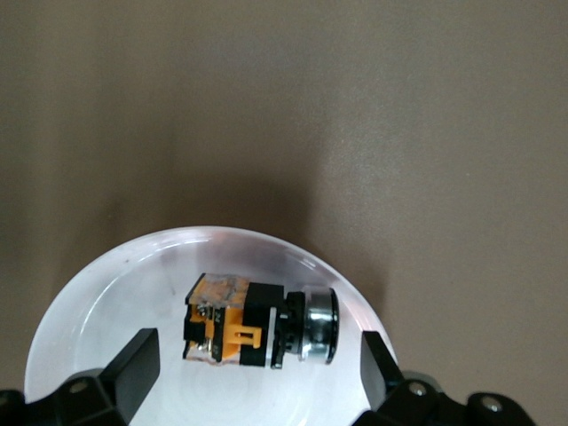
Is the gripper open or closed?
The gripper is open.
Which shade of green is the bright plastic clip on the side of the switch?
It's orange, not green.
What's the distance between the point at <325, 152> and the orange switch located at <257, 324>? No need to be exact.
0.08m.
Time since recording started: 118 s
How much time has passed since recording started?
118 seconds
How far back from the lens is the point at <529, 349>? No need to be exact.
0.18m.
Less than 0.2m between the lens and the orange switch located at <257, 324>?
Yep.
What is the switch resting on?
The switch is resting on a round white dish.
